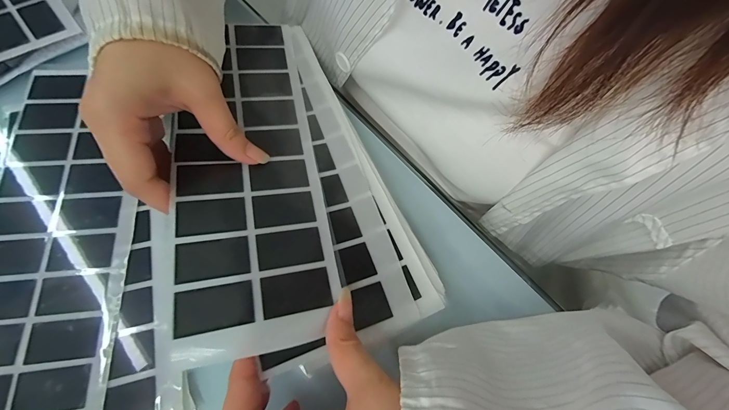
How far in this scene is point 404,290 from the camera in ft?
0.716

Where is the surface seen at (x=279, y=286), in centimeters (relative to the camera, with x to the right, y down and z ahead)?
(-5.1, 4.9, 18.9)

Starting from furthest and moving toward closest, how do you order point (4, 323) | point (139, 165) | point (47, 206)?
point (47, 206), point (4, 323), point (139, 165)

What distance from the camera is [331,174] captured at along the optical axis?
0.793 ft

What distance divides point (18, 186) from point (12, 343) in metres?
0.112

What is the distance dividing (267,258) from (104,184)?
0.504 ft

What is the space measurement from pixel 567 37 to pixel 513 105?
38 millimetres

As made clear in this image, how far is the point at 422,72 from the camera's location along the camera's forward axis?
0.221m

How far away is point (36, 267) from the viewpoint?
21.5cm

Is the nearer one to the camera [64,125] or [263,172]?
[263,172]

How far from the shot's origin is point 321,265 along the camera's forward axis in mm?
201

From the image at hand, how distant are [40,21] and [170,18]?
230 mm

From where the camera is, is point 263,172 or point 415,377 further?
point 263,172

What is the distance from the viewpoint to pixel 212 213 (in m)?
0.201

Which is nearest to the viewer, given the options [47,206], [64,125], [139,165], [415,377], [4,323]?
[415,377]

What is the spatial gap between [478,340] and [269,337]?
0.127 m

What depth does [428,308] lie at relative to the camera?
216 mm

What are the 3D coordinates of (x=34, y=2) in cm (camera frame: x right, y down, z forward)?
(-30.0, -18.4, 28.4)

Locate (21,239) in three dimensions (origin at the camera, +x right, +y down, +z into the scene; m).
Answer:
(-0.242, 0.024, 0.221)

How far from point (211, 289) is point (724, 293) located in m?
0.298

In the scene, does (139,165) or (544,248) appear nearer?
(139,165)

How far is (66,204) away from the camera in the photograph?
0.232 meters

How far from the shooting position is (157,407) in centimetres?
19.5
